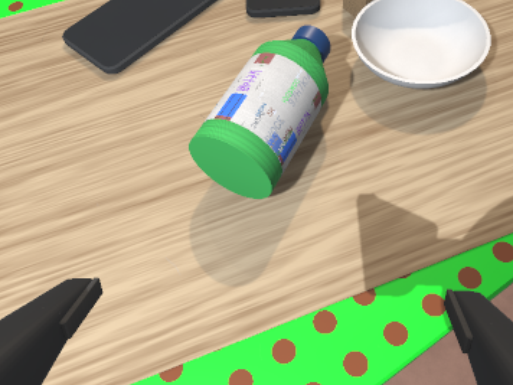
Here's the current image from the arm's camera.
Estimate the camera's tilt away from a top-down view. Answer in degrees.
33

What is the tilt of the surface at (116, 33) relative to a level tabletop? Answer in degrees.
0

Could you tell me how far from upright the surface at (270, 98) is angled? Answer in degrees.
68

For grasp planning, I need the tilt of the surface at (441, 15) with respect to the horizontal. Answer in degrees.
48

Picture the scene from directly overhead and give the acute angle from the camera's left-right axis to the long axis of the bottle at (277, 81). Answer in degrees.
61

